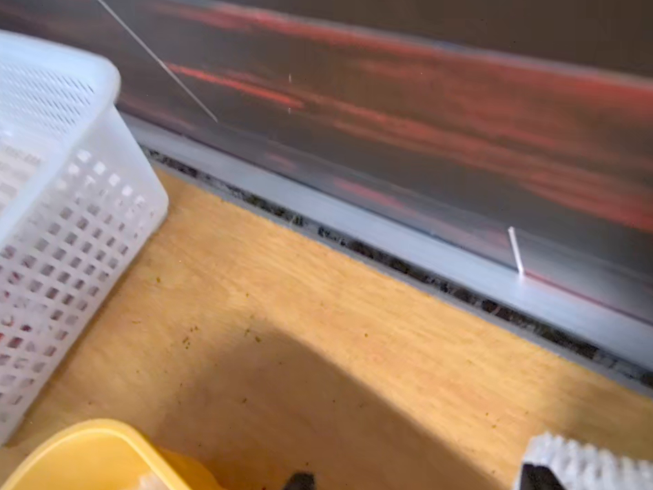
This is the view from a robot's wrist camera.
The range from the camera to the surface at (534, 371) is 222 mm.
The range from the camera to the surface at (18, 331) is 317 mm.
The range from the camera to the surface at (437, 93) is 157 mm.
